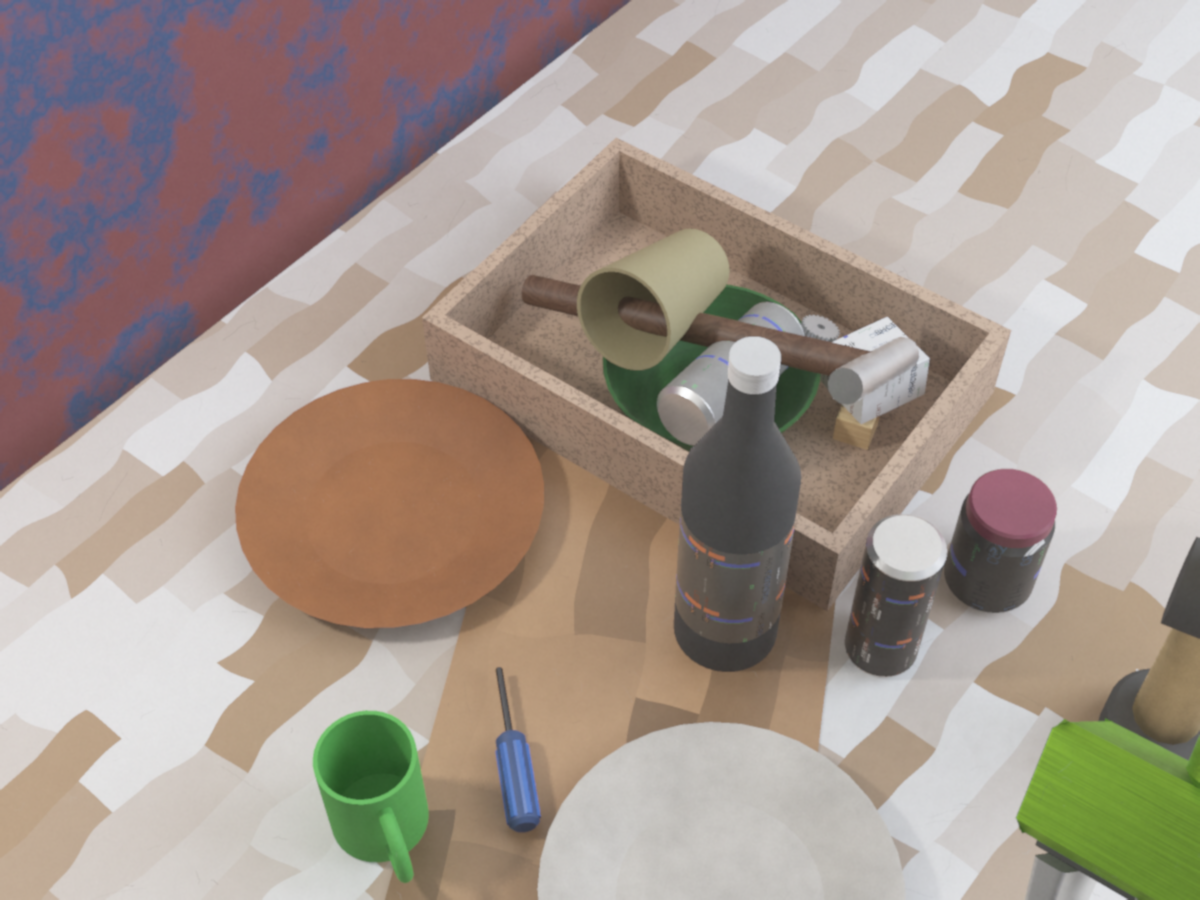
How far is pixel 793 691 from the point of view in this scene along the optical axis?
116.4 cm

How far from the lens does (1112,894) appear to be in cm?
107.2

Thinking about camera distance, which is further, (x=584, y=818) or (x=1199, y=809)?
(x=584, y=818)

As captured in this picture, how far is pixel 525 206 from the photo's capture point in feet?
4.820

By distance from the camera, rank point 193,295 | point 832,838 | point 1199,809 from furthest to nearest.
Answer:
point 193,295 → point 832,838 → point 1199,809

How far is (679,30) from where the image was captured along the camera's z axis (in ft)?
5.320

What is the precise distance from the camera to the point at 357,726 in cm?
106.5

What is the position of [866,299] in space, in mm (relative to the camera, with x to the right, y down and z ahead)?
(217, -123, 1334)

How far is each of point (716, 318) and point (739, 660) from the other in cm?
26.6

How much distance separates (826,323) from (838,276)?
0.056 meters

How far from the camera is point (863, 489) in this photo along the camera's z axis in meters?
1.269

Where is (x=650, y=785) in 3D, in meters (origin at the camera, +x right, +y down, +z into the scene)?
(0.034, 0.227, 1.108)

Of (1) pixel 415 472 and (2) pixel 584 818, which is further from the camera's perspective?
(1) pixel 415 472

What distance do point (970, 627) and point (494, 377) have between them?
407mm

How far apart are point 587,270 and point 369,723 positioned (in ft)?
1.649

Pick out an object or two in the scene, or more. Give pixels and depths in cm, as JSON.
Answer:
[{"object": "jar", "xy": [1000, 540], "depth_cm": 113.3}, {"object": "plate", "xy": [389, 503], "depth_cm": 126.1}]

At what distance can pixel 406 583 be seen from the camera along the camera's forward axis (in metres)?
1.215

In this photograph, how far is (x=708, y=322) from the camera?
4.105ft
